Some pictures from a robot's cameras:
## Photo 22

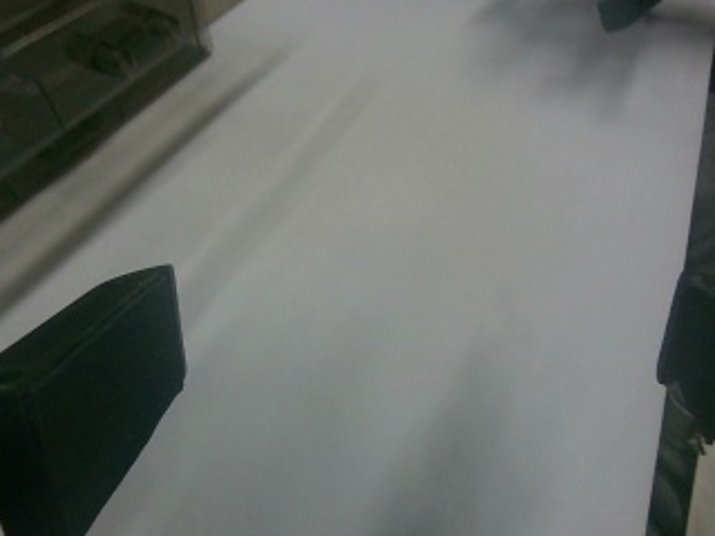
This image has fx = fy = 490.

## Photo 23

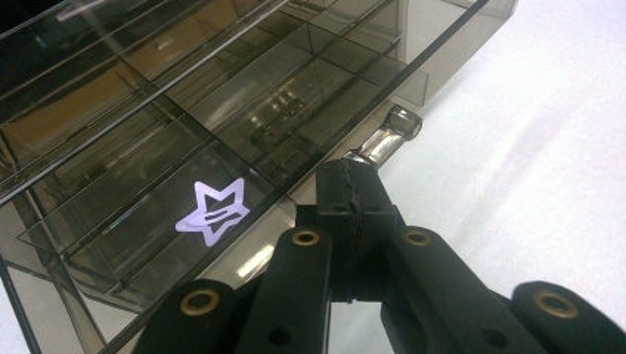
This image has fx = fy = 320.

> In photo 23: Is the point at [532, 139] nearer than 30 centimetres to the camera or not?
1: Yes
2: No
1
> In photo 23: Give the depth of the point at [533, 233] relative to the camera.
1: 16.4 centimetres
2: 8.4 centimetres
1
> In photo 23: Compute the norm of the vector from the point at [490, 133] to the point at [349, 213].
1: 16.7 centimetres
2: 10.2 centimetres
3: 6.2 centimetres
1
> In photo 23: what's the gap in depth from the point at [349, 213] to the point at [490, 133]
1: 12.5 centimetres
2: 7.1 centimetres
1
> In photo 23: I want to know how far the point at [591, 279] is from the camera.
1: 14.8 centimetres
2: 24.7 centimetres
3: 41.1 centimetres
1
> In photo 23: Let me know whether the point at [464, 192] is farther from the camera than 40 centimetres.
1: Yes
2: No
2
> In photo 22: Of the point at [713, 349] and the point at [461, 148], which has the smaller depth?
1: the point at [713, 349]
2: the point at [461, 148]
1
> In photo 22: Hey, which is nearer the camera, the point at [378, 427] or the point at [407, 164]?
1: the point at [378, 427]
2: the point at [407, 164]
1
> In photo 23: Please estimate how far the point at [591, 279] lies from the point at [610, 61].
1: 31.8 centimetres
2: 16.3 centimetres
2
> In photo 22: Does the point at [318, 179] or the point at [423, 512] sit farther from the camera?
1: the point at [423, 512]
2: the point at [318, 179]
2
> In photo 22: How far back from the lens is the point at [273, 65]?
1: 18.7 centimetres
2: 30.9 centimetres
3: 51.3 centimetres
2
